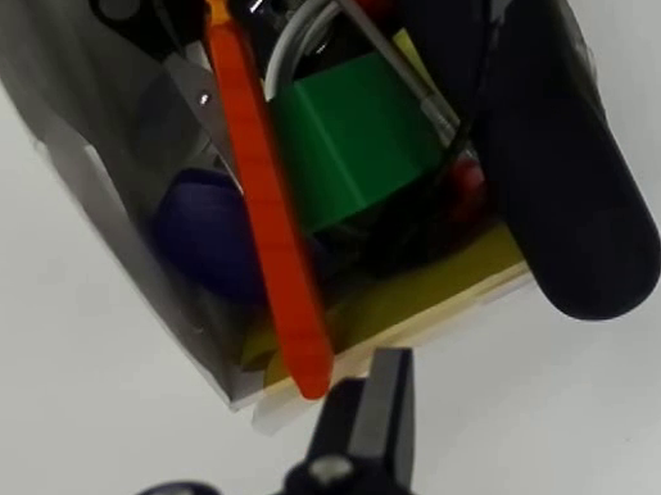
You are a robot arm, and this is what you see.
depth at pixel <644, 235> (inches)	11.9
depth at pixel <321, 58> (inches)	14.7
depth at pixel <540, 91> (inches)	11.6
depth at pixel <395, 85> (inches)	13.3
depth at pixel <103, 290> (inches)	17.4
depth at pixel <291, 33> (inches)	14.1
